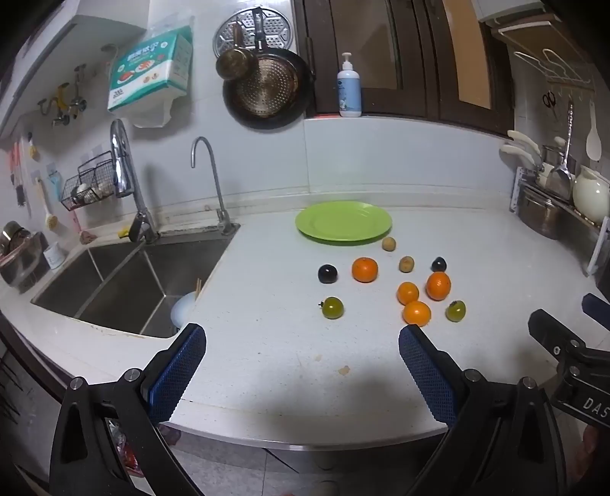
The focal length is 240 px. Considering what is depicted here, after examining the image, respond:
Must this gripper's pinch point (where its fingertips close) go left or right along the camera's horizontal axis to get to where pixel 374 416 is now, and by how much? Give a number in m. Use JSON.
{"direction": "right", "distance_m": 0.069}

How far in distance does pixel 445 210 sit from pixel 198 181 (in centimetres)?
73.1

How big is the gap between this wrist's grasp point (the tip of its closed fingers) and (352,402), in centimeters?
13.4

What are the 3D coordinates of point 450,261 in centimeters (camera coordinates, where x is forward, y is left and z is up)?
(37.3, -27.6, -0.3)

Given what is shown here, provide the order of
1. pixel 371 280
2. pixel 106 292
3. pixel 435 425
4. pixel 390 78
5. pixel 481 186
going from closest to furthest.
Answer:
pixel 435 425, pixel 371 280, pixel 106 292, pixel 390 78, pixel 481 186

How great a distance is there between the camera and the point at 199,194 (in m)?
0.638

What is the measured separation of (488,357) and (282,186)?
59.8 centimetres

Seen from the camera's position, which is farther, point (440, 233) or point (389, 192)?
point (389, 192)

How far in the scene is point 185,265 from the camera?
2.032 ft

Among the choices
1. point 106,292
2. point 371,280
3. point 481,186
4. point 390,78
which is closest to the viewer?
point 371,280

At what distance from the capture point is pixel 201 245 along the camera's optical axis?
58.0 cm

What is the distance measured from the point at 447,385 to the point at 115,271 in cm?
70.6

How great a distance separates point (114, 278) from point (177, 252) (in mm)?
205

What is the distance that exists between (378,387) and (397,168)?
0.557 m

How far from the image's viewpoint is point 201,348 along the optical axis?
3.82 inches

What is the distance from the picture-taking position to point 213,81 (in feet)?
1.478

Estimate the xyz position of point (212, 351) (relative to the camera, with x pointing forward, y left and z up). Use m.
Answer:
(0.261, 0.112, -0.115)

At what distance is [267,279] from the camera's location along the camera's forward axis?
381 mm

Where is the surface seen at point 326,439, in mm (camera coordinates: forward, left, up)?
(165, -22, -163)

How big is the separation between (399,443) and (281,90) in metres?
0.649

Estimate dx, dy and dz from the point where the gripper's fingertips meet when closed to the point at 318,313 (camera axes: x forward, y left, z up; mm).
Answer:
(178, -22, -37)

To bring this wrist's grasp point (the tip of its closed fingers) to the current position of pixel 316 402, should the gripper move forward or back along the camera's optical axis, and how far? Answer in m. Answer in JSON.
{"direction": "forward", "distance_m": 0.070}

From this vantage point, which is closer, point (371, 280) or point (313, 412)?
point (313, 412)

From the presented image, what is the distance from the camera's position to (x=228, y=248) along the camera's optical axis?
1.594 ft

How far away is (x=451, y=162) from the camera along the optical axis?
53.5 cm

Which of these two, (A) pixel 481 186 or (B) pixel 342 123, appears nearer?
(B) pixel 342 123

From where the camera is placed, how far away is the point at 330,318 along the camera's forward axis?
0.295m
